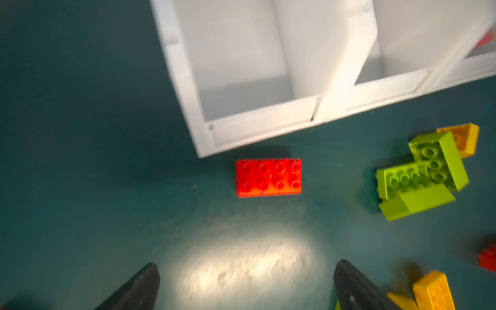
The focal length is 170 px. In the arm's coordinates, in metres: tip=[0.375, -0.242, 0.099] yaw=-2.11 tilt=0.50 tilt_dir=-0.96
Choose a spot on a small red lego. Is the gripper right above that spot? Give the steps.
Small red lego: pixel (264, 177)
Where the gripper would land: (227, 213)
Gap right in the image: about 0.032 m
Gap up in the image: about 0.036 m
Image right, in the arm's axes = (cos(yaw), sin(yaw)) = (cos(-2.11), sin(-2.11)) = (-0.513, -0.858)
Image up, in the arm's axes = (-sin(yaw), cos(yaw)) = (0.858, -0.513)
Move = gap right * image right + gap up * image up = 0.032 * (-0.513, -0.858) + 0.036 * (0.858, -0.513) = (0.014, -0.046) m
Goal = tip + move = (0.375, -0.242) + (0.014, -0.046) = (0.389, -0.288) m
Length of the move = sqrt(0.014^2 + (-0.046)^2) = 0.048 m
Lined up (within 0.02 m)? 0.048 >= 0.02, so no
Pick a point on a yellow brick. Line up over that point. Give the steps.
Yellow brick: pixel (431, 287)
Where the gripper would land: (227, 213)
Gap right in the image: about 0.252 m
Gap up in the image: about -0.098 m
Image right, in the arm's axes = (cos(yaw), sin(yaw)) = (cos(-2.11), sin(-2.11)) = (-0.513, -0.858)
Image up, in the arm's axes = (-sin(yaw), cos(yaw)) = (0.858, -0.513)
Move = gap right * image right + gap up * image up = 0.252 * (-0.513, -0.858) + (-0.098) * (0.858, -0.513) = (-0.213, -0.166) m
Goal = tip + move = (0.375, -0.242) + (-0.213, -0.166) = (0.162, -0.408) m
Length of the move = sqrt((-0.213)^2 + (-0.166)^2) = 0.270 m
Lined up before the move (within 0.02 m)? 0.270 >= 0.02, so no
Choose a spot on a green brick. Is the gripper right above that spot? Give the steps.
Green brick: pixel (433, 147)
Where the gripper would land: (227, 213)
Gap right in the image: about 0.238 m
Gap up in the image: about 0.064 m
Image right, in the arm's axes = (cos(yaw), sin(yaw)) = (cos(-2.11), sin(-2.11)) = (-0.513, -0.858)
Image up, in the arm's axes = (-sin(yaw), cos(yaw)) = (0.858, -0.513)
Move = gap right * image right + gap up * image up = 0.238 * (-0.513, -0.858) + 0.064 * (0.858, -0.513) = (-0.067, -0.237) m
Goal = tip + move = (0.375, -0.242) + (-0.067, -0.237) = (0.308, -0.479) m
Length of the move = sqrt((-0.067)^2 + (-0.237)^2) = 0.246 m
Lined up (within 0.02 m)? 0.246 >= 0.02, so no
